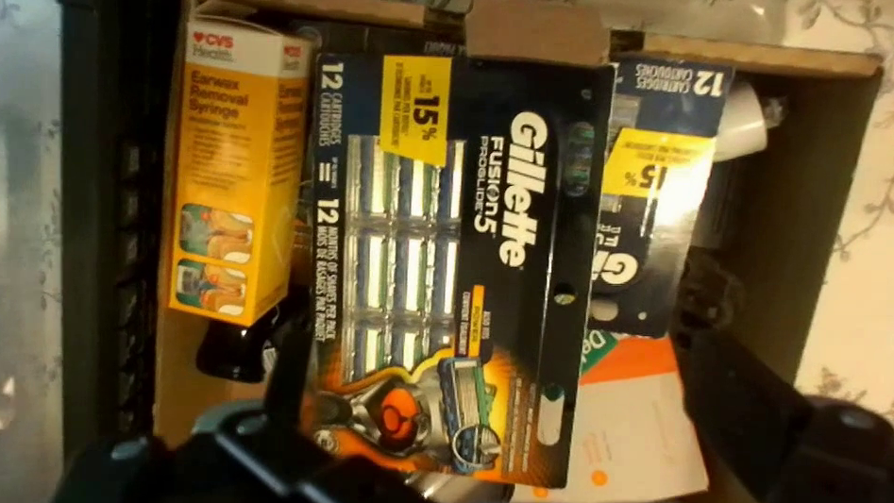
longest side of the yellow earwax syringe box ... 13 cm
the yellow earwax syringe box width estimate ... 6 cm
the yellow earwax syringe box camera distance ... 30 cm
